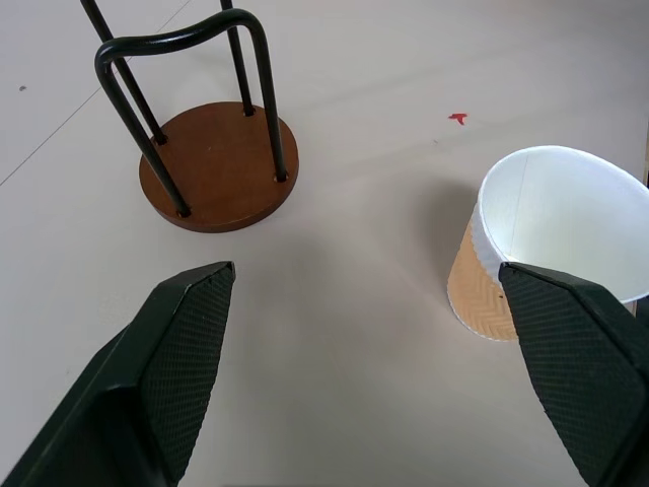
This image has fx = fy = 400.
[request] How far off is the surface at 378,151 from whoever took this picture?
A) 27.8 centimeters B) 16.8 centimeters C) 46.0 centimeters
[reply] A
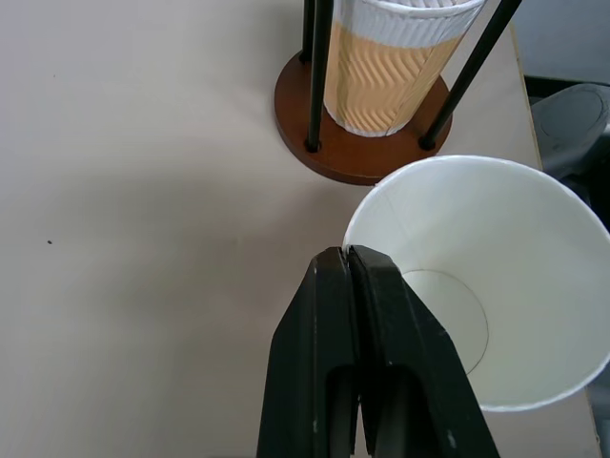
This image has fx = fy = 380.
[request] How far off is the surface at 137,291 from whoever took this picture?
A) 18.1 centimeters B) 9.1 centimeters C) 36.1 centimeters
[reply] A
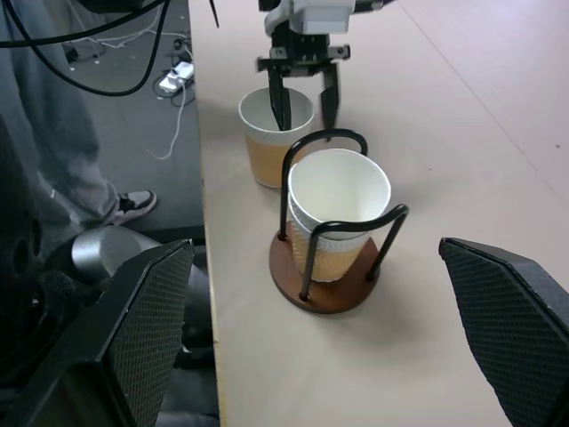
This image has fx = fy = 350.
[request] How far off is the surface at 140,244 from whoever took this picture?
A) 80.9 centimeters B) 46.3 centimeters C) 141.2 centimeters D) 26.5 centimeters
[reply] B
